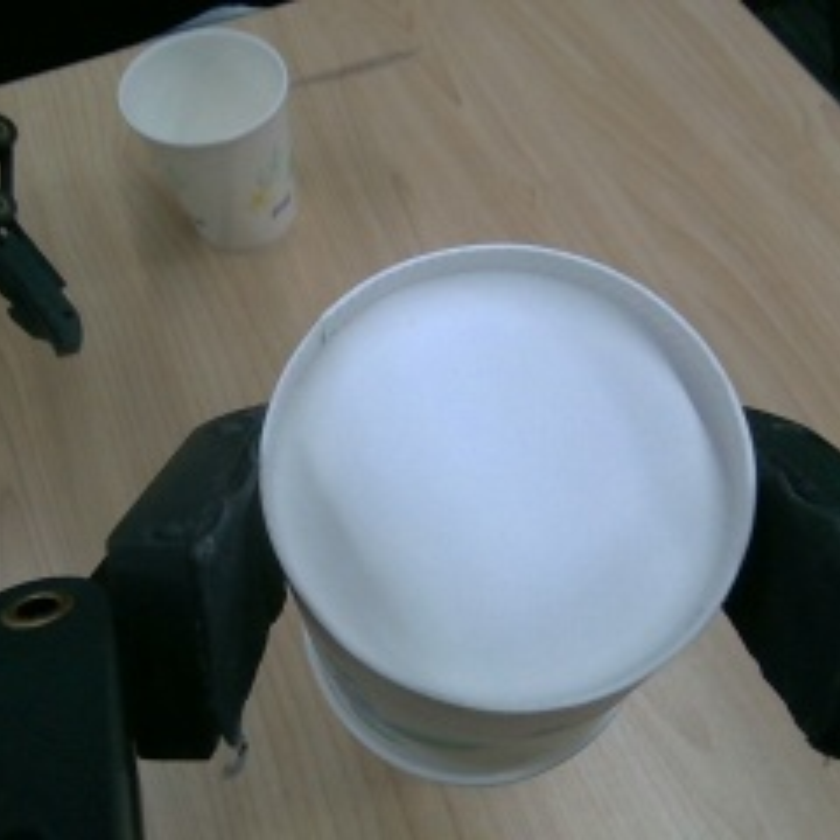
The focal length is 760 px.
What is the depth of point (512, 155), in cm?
41.1
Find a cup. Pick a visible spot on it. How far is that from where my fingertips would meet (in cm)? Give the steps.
Where the fingertips would meet: at (492, 463), depth ≈ 11.2 cm
Cup: at (204, 85), depth ≈ 35.2 cm
Forward = object depth - fingertip depth = 35.2 - 11.2 = 24.0 cm
Right of the fingertips ≈ -11.5 cm
Down from the fingertips ≈ -16.1 cm
Straight-line distance = √(forward² + right² + down²) = √(24.0² + (-11.5)² + (-16.1)²) = 31.1 cm
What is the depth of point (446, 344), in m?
0.09
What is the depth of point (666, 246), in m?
0.38
